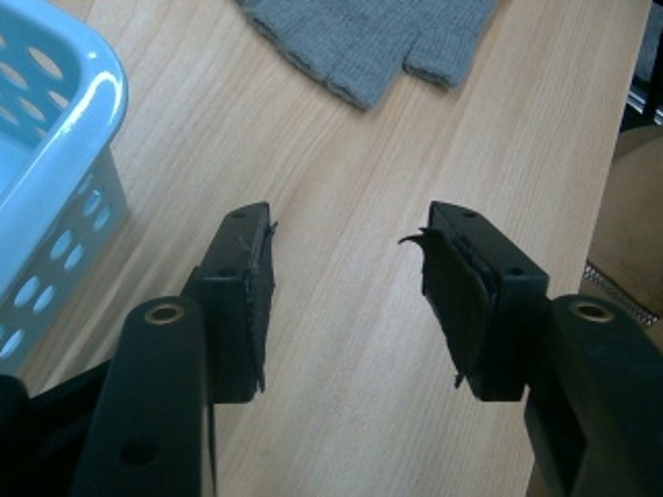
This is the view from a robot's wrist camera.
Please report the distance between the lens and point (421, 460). Looks like 6.6 in.
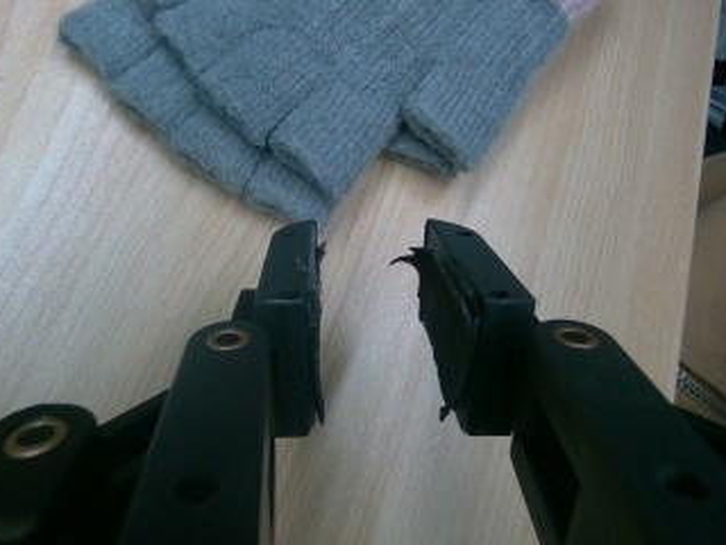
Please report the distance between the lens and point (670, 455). Looks like 2.2 in.
